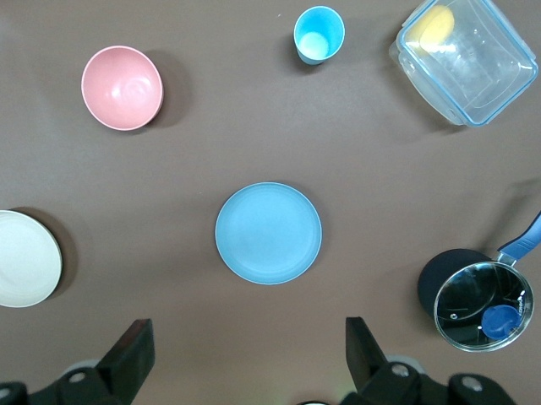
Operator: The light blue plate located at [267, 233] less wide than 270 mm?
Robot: Yes
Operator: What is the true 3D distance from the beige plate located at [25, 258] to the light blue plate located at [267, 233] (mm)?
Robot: 479 mm
